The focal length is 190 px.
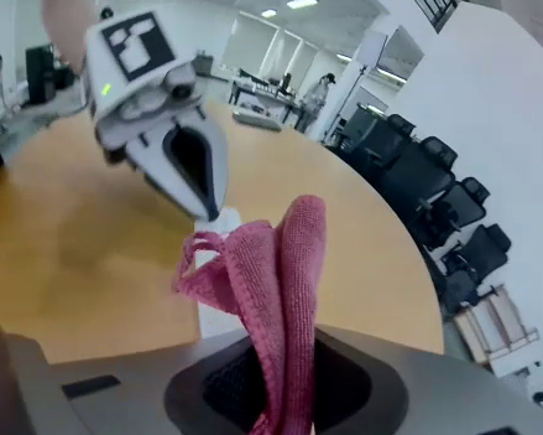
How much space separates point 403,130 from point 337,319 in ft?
7.166

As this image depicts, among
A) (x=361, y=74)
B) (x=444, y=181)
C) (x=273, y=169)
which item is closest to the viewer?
(x=273, y=169)

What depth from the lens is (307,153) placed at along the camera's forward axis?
63.1cm

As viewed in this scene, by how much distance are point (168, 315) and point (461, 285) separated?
1993mm

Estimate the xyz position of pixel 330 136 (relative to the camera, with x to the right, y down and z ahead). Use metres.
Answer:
(0.759, -1.067, 2.291)

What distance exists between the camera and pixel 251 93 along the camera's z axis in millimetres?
2145

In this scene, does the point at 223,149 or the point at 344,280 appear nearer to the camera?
the point at 223,149

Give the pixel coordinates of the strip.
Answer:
(224, 322)

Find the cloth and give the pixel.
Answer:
(269, 290)

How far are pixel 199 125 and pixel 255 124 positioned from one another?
50.3 cm

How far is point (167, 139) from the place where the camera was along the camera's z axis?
6.35 inches

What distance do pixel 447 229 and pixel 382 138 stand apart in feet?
4.022

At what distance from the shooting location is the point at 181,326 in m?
0.170

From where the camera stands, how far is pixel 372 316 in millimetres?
259

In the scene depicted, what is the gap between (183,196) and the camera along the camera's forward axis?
6.85 inches

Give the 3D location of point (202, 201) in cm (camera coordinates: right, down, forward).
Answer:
(-6.9, -1.6, 18.2)

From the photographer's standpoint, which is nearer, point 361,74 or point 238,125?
point 238,125

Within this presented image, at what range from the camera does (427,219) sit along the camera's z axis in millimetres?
1671

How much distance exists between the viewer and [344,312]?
9.81 inches
